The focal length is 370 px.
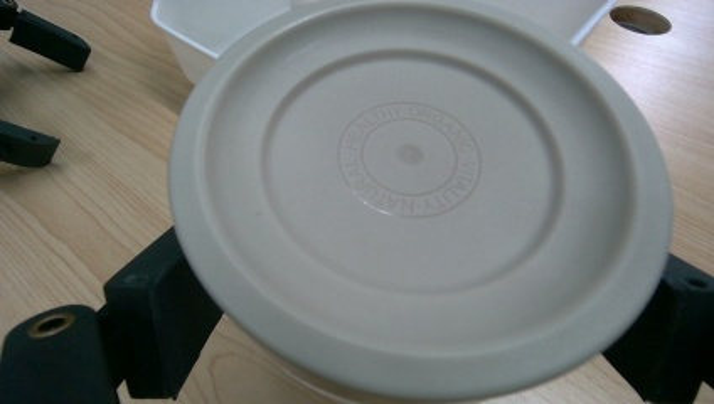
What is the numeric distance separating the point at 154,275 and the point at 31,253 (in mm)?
173

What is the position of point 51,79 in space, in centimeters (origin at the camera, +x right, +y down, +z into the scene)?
(-22.1, -8.8, 26.4)

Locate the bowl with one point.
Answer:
(413, 169)

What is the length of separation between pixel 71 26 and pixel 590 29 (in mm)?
378

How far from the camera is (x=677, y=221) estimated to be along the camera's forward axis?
0.655 feet

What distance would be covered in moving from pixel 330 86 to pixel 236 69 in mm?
21

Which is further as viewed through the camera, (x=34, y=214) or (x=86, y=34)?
(x=86, y=34)

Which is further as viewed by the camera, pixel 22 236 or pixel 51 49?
pixel 51 49

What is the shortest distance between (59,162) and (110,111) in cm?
4.7

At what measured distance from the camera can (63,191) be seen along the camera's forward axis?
0.206 metres

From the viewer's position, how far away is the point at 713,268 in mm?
184

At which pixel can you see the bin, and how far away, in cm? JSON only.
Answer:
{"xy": [192, 26], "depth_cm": 24.9}

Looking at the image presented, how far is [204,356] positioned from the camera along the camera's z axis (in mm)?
156

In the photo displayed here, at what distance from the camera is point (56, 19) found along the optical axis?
1.021 ft

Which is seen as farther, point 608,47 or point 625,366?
point 608,47

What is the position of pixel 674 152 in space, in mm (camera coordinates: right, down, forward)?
(201, -31, 230)

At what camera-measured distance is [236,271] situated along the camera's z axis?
0.060 meters

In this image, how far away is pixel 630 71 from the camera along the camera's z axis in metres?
0.279

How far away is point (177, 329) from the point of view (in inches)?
2.86
